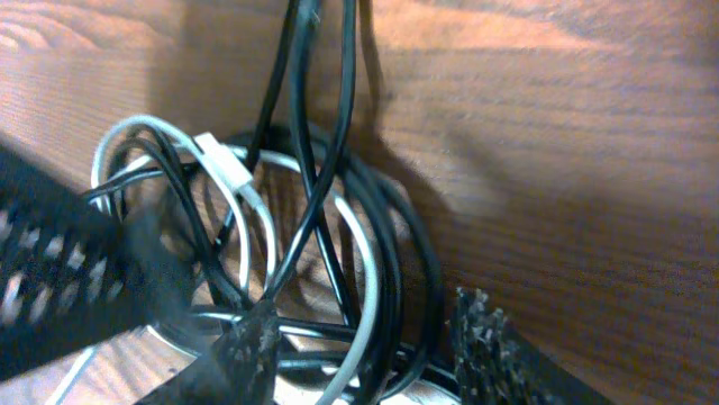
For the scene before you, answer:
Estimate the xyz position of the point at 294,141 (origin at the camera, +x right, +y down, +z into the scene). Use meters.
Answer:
(-0.020, -0.020, 0.121)

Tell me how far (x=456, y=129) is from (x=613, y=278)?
54 millimetres

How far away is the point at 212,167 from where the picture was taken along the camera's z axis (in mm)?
131

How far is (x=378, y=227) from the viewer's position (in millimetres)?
109

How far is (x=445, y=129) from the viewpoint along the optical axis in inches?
4.28

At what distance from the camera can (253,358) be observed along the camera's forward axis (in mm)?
76

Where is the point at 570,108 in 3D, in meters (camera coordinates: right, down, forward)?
(0.055, -0.024, 0.092)

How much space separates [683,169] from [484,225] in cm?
4.5

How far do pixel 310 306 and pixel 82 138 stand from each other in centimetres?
19.8

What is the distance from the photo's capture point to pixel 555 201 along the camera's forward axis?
0.09 metres

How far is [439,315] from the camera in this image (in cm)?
10.2

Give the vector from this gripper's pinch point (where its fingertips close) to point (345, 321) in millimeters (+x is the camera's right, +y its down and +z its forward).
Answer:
(-3, 3, 21)

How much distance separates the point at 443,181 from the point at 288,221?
6.0cm

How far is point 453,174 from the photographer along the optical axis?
106mm

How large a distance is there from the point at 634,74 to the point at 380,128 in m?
0.07

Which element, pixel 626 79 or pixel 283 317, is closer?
pixel 626 79

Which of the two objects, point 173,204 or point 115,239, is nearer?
point 115,239

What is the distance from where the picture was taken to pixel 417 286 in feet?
0.36

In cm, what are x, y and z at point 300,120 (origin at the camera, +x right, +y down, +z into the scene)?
(-1.9, -2.8, 12.6)

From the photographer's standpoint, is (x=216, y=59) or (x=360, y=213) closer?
(x=360, y=213)

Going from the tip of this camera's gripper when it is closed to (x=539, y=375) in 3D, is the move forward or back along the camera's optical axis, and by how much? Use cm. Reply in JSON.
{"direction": "back", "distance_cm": 3.3}

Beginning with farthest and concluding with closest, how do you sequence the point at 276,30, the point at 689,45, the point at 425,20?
the point at 276,30, the point at 425,20, the point at 689,45

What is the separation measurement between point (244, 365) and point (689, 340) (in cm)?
9.4

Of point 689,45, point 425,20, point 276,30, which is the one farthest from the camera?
point 276,30

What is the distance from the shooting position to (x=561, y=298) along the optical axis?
0.295 feet

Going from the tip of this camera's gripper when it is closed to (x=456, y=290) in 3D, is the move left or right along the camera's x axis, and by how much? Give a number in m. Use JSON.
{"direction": "right", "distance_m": 0.028}

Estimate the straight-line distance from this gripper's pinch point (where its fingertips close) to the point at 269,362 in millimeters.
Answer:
22
